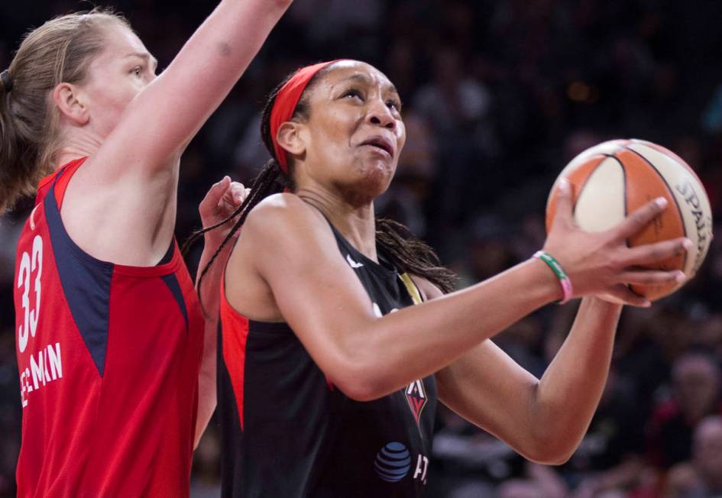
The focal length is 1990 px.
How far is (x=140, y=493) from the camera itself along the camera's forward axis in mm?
5254

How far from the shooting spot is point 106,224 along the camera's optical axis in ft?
17.3

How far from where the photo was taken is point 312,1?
21.9 meters

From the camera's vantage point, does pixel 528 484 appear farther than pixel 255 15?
Yes

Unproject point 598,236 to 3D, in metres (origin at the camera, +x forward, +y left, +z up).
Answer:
(4.23, -0.51, 0.03)

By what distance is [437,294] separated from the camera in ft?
19.9

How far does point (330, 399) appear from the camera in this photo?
16.1 feet

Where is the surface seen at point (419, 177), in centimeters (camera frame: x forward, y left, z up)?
(1787, -53, 64)

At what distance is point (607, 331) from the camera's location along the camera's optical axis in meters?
5.33

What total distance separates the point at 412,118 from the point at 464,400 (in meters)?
12.8

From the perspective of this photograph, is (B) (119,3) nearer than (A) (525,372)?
No

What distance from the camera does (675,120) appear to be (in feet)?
64.1

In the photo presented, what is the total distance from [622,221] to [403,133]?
1.46 m

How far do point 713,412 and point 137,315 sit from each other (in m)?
7.79

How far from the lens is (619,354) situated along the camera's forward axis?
1455 centimetres

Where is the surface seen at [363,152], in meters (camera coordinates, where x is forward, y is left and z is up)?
(5.36, -0.01, 0.26)

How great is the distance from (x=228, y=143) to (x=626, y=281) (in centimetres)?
1545

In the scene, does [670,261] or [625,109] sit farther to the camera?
[625,109]

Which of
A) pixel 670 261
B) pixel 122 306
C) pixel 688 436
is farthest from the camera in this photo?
pixel 688 436

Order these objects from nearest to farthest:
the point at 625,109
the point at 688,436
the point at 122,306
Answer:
the point at 122,306
the point at 688,436
the point at 625,109

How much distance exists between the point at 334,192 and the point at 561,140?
48.0ft

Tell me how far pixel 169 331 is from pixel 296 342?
53cm

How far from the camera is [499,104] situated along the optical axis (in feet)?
65.2
